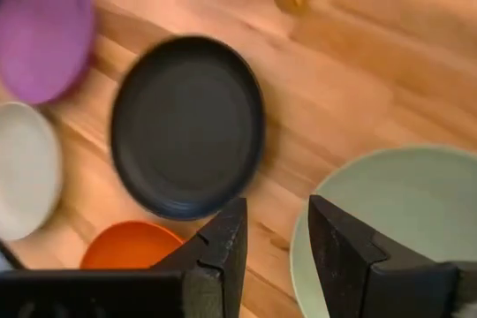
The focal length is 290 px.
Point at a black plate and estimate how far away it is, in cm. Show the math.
Position in the image: (187, 137)
Edges: (188, 36), (188, 219)
Size in the image = 219 − 36 = 183 px
Physical size ≈ 19.5 cm
Distance from the camera = focal length × physical size ÷ size in the image = 290 × 19.5 ÷ 183 = 30.9 cm
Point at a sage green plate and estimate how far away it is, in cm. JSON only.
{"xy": [436, 195], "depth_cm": 24.3}
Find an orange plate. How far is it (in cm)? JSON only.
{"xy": [134, 243], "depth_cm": 34.2}
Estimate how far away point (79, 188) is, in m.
0.39
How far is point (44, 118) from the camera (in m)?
0.39
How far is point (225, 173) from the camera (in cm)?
30.5
